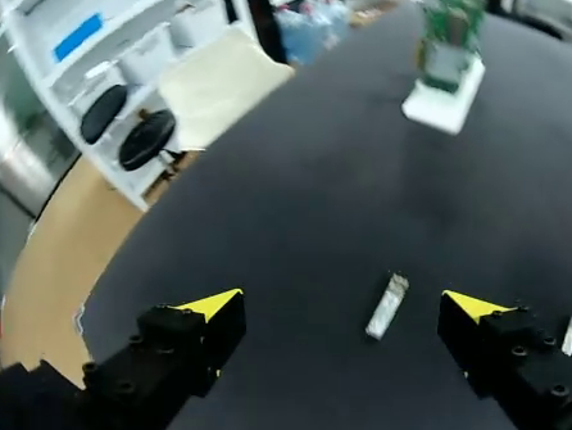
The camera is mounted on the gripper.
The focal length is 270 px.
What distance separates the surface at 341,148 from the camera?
about 0.318 meters
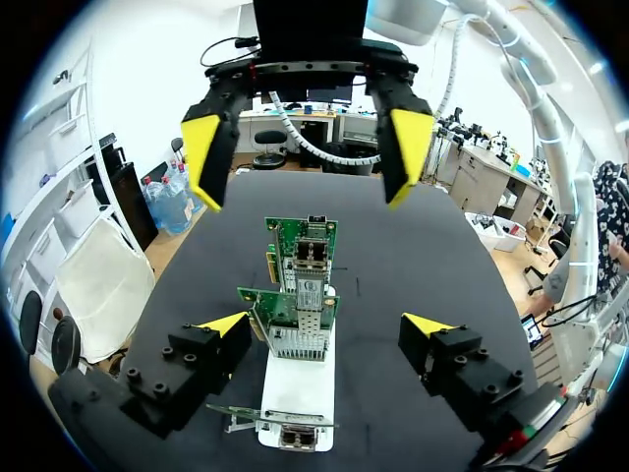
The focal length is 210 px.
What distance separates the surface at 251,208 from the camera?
about 0.451 meters
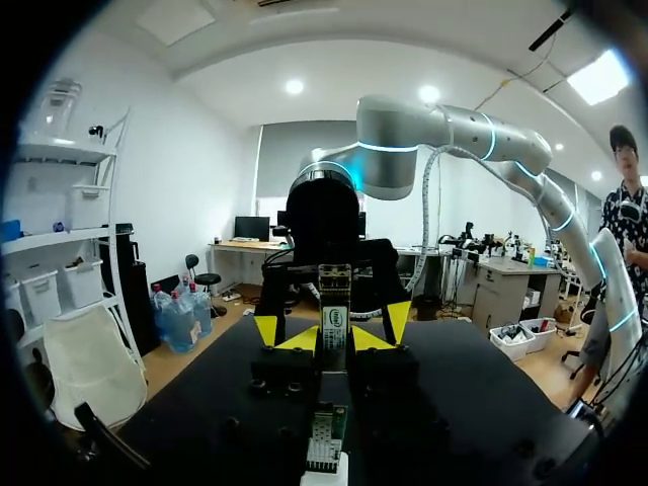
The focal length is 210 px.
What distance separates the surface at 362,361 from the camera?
about 0.081 meters
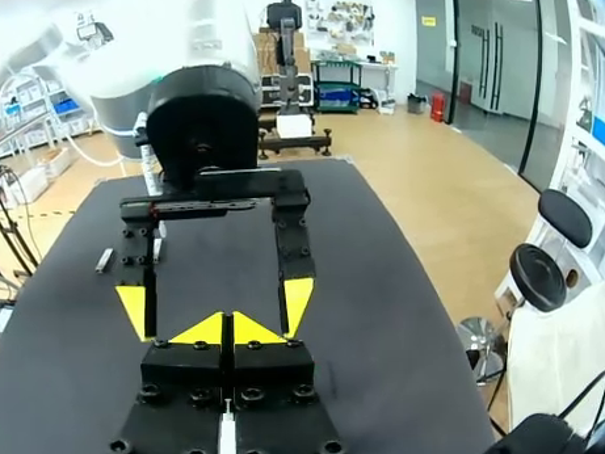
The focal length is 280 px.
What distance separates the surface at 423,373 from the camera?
about 0.274 meters
